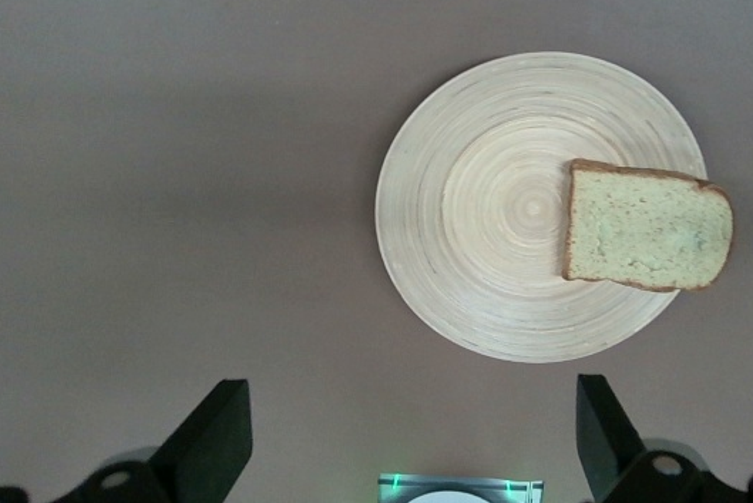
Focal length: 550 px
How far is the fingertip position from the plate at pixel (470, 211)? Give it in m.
0.371

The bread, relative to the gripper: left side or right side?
right

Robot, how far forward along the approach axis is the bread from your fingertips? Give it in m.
0.328

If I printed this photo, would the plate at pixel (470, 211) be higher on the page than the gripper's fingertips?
yes

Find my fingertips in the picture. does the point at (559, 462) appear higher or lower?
lower

